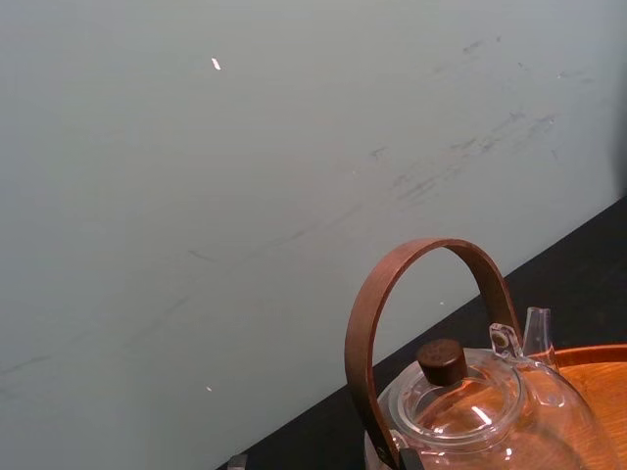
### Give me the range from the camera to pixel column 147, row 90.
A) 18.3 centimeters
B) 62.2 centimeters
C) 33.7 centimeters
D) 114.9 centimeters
C

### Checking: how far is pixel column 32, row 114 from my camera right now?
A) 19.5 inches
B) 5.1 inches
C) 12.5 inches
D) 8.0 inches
C

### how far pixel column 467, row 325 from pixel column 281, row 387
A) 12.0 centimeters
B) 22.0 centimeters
B

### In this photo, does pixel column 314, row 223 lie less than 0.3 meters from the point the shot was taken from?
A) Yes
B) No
B

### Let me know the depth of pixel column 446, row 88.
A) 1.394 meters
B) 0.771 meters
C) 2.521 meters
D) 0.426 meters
D

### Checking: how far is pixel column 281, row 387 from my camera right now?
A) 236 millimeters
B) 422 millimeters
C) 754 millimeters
B

